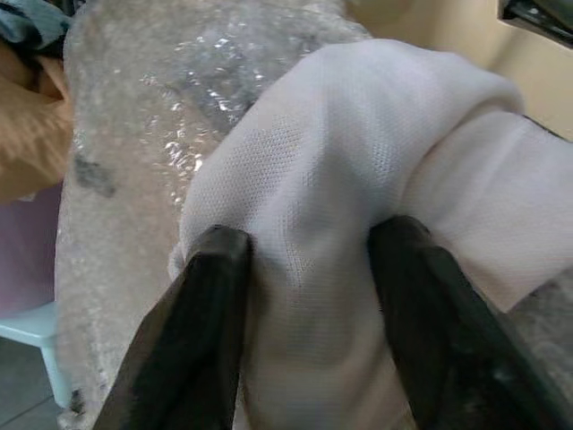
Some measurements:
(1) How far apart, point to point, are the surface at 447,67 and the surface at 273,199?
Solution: About 64 mm.
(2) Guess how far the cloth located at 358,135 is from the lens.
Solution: The camera is 88 mm from the cloth located at 358,135.
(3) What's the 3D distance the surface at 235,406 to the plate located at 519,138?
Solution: I don't see any plate in this image.
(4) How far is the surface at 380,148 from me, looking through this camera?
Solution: About 87 mm.
